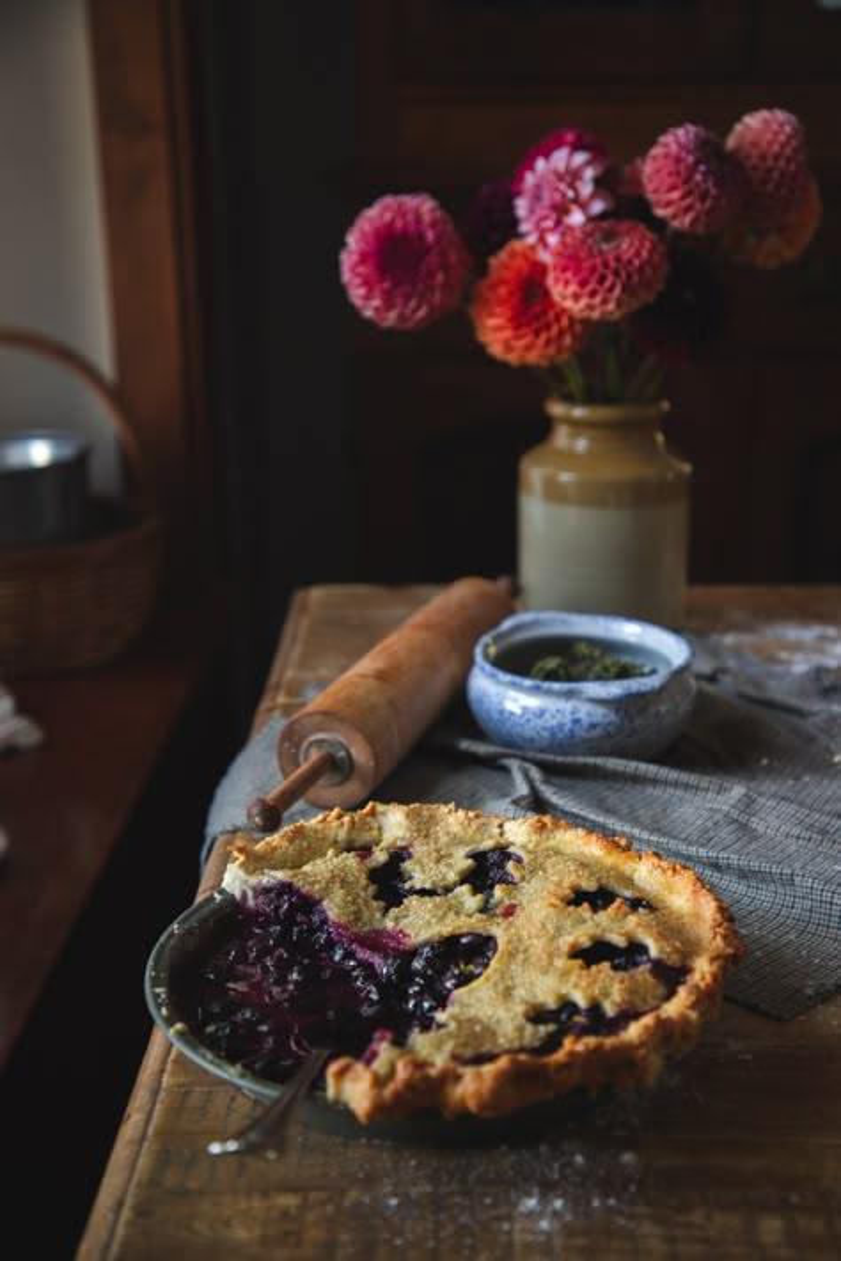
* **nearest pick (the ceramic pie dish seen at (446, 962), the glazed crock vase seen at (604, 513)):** the ceramic pie dish
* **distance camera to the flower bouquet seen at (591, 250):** 50.2 inches
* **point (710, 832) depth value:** 43.9 inches
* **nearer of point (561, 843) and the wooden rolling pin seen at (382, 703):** point (561, 843)
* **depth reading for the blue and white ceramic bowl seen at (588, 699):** 46.4 inches
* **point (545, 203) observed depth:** 50.8 inches
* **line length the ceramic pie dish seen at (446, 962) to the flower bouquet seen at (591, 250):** 20.3 inches
